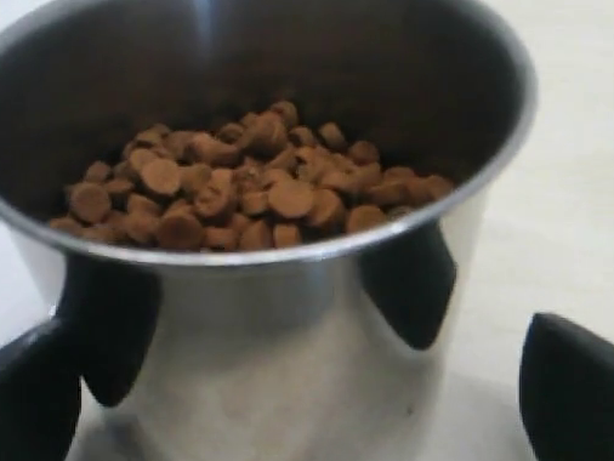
Operator: Pixel (249, 290) further away than pixel (30, 176)? Answer in JSON.
Robot: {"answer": false}
Operator: I wonder if pixel (453, 63) is further away from the camera than pixel (263, 282). Answer in JSON.
Robot: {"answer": true}
Operator: How far is pixel (249, 290) to pixel (263, 282)? Report lengths in inches. Answer in JSON.
Robot: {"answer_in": 0.1}
Operator: depth from camera for pixel (581, 307)
Report lengths in inches. Answer in JSON.
Robot: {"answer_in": 6.3}
Operator: what depth is pixel (437, 11) at
Report lengths in inches. Answer in JSON.
Robot: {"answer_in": 4.6}
Operator: how far pixel (581, 307) from pixel (453, 63)
Report lengths in inches. Answer in JSON.
Robot: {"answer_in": 3.2}
